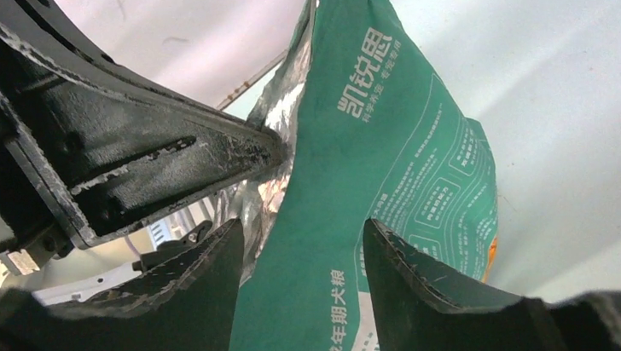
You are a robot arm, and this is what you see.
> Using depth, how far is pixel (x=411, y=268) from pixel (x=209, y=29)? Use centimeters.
56.0
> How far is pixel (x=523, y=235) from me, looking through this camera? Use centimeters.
41.7
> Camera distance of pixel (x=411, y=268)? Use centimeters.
9.1
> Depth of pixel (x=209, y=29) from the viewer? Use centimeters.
56.1
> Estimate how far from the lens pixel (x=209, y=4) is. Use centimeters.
53.0
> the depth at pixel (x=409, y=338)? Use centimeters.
8.3
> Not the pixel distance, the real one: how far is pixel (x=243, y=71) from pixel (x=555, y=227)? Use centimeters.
52.8
